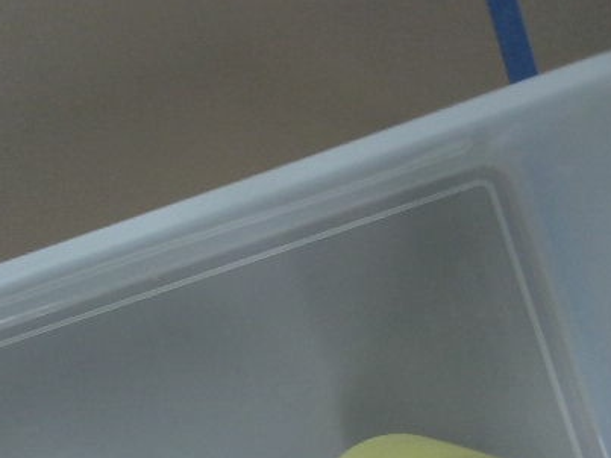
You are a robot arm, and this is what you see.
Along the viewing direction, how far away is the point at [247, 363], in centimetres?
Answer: about 25.0 centimetres
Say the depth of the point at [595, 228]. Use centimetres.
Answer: about 25.2 centimetres
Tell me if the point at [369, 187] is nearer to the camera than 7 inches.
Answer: no
